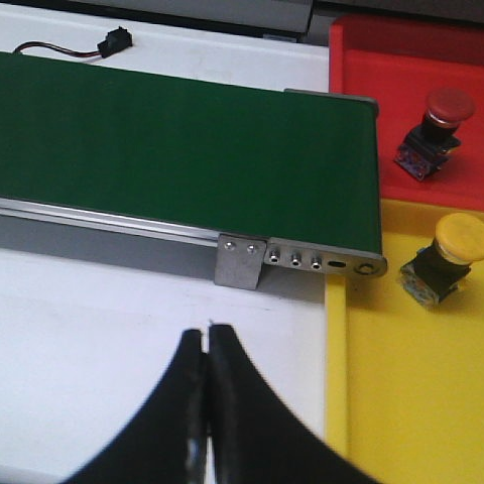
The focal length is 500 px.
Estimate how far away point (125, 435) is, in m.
0.073
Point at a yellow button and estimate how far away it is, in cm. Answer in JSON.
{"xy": [463, 236], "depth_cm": 32.9}
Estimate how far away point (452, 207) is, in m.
0.401
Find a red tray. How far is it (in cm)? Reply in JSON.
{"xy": [391, 61], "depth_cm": 55.3}
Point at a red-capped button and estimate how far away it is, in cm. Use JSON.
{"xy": [450, 105], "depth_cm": 39.9}
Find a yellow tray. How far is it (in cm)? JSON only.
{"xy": [430, 385], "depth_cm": 34.8}
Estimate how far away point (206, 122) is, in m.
0.391
